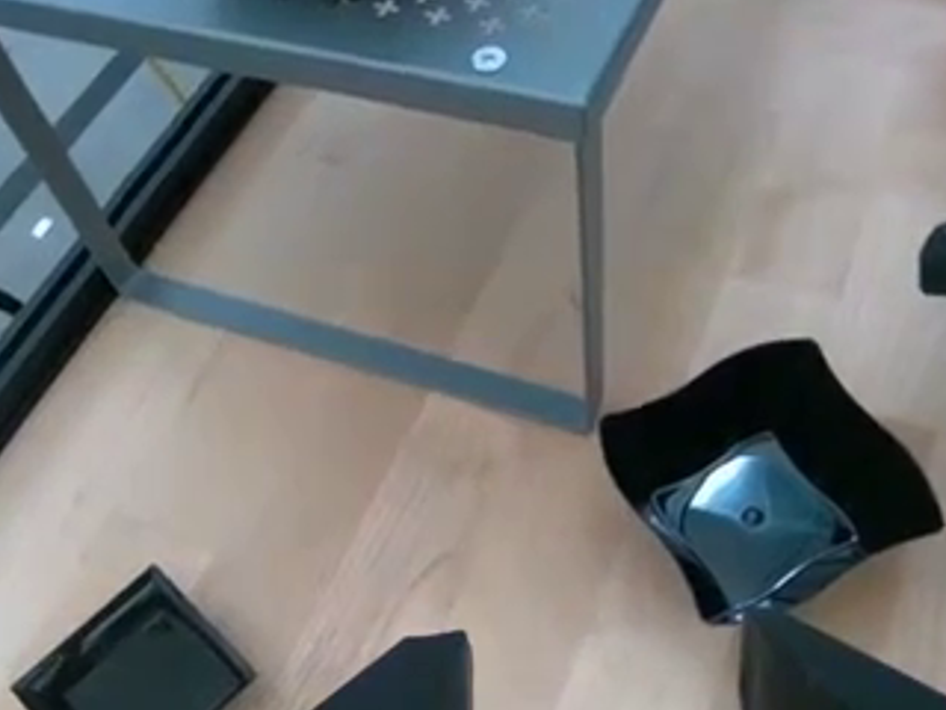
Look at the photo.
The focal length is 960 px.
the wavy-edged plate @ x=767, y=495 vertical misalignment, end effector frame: 2.7 inches down.
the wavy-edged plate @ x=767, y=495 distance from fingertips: 9.8 inches.
